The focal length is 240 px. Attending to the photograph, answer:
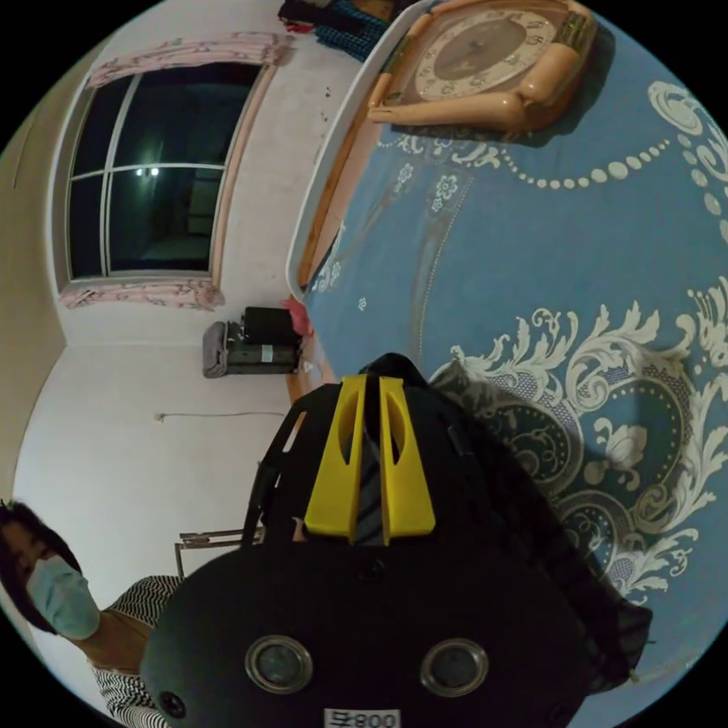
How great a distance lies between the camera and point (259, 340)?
2.664 m

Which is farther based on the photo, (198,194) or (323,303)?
(198,194)

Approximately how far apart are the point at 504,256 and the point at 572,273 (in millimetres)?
77

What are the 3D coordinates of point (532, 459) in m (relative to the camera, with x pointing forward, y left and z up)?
(0.186, -0.161, -0.088)

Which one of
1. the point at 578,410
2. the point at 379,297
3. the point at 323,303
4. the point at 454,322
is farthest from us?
the point at 323,303

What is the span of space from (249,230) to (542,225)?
109.87 inches

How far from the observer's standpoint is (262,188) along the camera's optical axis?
197.8 centimetres

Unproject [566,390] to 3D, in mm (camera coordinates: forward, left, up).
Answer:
(165, -175, -20)

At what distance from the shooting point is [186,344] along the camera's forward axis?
2.754m

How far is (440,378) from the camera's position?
0.297m

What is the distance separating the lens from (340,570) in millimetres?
42

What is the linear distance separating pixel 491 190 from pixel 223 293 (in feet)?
9.935

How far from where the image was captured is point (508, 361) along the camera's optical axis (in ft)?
0.716

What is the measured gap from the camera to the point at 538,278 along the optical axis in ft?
0.616

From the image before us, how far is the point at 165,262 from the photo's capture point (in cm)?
225.8

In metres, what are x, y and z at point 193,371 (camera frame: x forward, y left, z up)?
(2.522, 2.059, -0.057)

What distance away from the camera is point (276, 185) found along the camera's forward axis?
6.594 ft

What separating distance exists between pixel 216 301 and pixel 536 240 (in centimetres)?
313.5

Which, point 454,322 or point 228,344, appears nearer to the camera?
point 454,322

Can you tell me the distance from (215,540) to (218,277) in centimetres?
257.5

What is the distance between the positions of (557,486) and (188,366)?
3.337 meters

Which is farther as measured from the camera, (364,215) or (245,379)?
(245,379)

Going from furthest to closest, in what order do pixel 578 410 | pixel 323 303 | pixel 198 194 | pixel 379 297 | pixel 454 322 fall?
pixel 198 194 → pixel 323 303 → pixel 379 297 → pixel 454 322 → pixel 578 410
